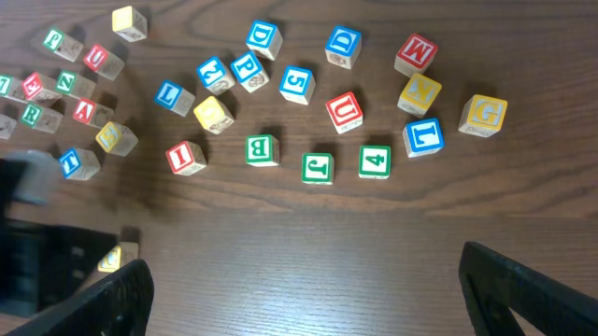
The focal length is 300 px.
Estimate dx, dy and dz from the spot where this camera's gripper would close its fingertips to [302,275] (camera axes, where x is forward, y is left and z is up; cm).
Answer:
(23.7, -0.7, -8.5)

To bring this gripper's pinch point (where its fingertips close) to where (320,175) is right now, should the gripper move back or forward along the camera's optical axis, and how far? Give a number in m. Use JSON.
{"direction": "forward", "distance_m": 0.216}

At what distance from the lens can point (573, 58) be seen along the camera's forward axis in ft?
0.990

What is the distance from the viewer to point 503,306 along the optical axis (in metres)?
0.078

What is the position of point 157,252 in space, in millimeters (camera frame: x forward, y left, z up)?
(374, 172, -107)

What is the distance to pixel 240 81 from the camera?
34.5 centimetres

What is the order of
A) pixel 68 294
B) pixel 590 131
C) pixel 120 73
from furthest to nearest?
pixel 120 73
pixel 590 131
pixel 68 294

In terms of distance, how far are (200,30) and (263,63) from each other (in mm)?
107

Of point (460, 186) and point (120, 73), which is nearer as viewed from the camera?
point (460, 186)

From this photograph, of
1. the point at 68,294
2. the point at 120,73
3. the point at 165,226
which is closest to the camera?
the point at 68,294

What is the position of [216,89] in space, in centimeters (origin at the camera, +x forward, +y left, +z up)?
(36.7, 9.6, 9.4)

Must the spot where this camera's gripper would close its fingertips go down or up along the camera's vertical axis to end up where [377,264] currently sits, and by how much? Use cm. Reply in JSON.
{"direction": "down", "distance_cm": 6.8}

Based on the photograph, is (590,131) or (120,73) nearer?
(590,131)

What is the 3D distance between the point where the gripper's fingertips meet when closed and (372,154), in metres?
0.226

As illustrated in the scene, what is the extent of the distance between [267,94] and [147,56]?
0.190m

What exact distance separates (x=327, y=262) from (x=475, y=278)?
0.826 ft

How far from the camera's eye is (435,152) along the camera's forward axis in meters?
0.318

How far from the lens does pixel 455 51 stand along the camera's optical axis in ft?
1.074

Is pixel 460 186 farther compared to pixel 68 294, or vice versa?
pixel 460 186

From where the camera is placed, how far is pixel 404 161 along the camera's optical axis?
324 mm

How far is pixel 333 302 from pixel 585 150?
0.289 m

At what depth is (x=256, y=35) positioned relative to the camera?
0.348 m

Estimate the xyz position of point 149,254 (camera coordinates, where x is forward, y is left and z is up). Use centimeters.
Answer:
(37.6, 18.3, -11.0)

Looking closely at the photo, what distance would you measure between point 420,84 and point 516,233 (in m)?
0.173

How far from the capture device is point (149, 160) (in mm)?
394

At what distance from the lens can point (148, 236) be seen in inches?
14.94

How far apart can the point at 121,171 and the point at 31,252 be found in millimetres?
184
